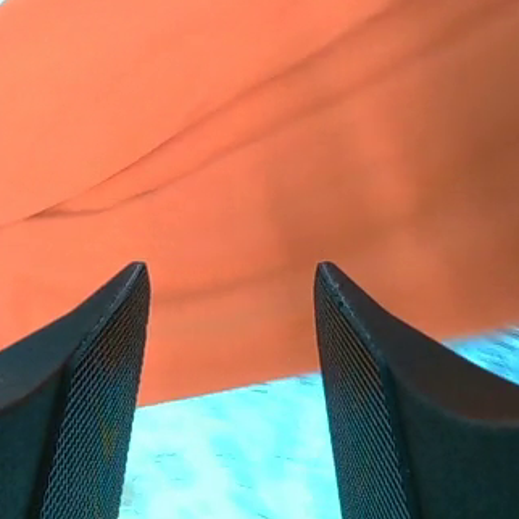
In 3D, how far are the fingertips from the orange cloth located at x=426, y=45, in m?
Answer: about 0.126 m
